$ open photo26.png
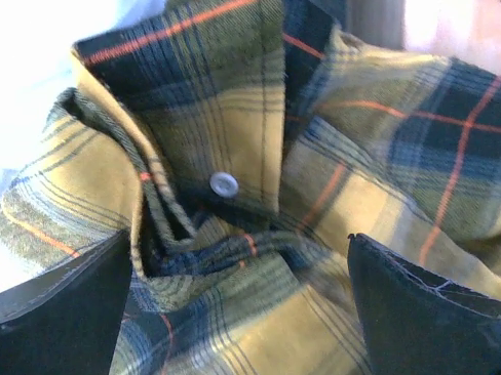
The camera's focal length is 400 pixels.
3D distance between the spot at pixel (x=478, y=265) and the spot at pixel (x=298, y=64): 13.8 cm
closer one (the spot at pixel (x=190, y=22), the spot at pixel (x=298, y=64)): The spot at pixel (x=190, y=22)
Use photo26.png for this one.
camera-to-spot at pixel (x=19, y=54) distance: 18.0 cm
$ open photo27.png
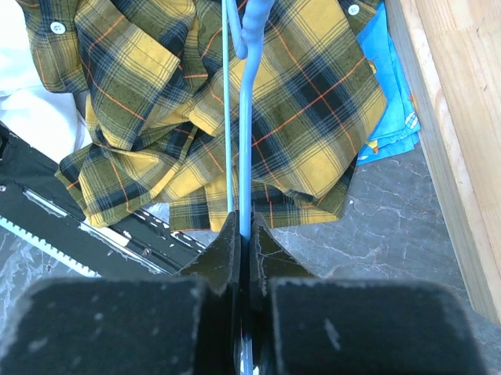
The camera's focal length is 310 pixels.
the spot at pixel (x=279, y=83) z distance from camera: 34.3 cm
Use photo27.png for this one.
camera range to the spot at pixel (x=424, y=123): 37.5 cm
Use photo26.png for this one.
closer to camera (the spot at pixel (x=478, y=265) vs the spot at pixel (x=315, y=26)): The spot at pixel (x=315, y=26)
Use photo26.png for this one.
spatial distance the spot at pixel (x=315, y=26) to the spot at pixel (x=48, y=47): 12.0 cm
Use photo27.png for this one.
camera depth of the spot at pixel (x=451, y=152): 34.6 cm
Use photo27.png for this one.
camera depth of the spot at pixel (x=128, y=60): 30.2 cm
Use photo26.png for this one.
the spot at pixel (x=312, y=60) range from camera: 16.6 cm
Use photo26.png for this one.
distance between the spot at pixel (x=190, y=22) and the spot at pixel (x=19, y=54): 9.7 cm
